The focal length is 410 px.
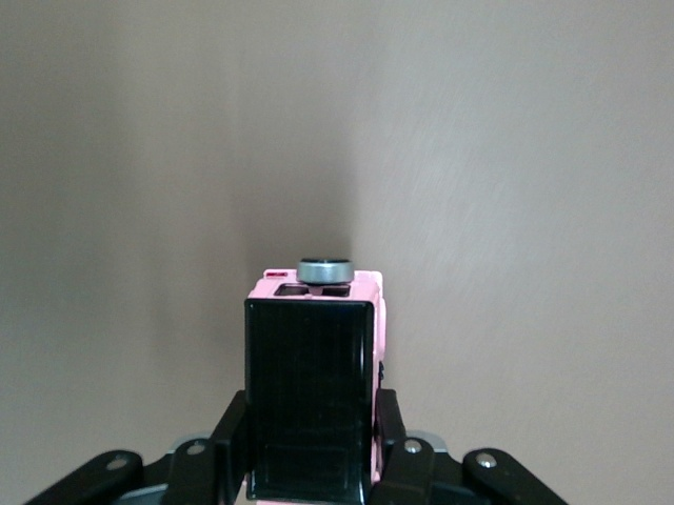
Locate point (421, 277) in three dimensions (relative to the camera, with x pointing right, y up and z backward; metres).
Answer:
(0.042, -0.010, -0.213)

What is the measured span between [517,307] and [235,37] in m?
0.200

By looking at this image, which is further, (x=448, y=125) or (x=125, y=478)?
(x=448, y=125)

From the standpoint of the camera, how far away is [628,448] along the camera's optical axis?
0.220 metres

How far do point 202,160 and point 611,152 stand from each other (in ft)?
0.679

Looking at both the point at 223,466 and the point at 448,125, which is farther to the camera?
the point at 448,125

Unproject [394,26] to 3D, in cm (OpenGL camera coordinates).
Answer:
(2.7, 11.3, -19.9)

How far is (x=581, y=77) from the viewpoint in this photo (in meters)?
0.199

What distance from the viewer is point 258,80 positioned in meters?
0.204

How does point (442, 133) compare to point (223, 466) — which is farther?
point (442, 133)

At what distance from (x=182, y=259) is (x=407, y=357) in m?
0.130

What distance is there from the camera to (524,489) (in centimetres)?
9.5

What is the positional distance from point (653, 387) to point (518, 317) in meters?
0.082

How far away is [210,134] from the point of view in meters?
0.208

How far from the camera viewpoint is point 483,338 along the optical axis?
21.6cm

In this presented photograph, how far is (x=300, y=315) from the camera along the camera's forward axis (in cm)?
12.3

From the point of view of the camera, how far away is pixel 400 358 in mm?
218
